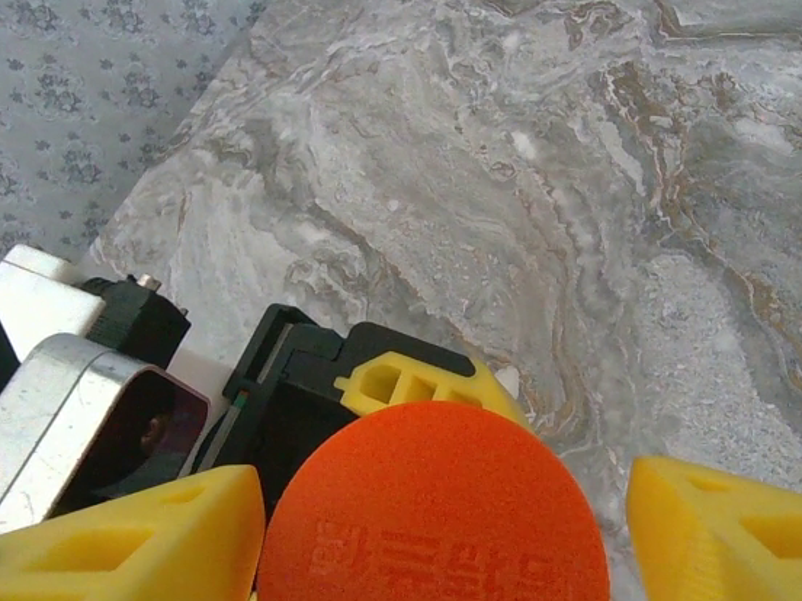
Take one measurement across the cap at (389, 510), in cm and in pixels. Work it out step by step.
Actual size ≈ 4.4 cm
Endpoints: (275, 510), (592, 510)
Size in the image = 592 − 275 = 317 px
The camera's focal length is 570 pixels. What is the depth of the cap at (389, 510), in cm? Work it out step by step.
Depth = focal length × actual size ÷ size in the image = 570 × 4.4 ÷ 317 = 7.9 cm
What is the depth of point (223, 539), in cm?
7.9
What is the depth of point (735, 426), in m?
0.292
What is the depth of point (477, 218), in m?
0.420
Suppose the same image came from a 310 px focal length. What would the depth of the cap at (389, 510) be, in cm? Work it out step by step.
Depth = focal length × actual size ÷ size in the image = 310 × 4.4 ÷ 317 = 4.3 cm
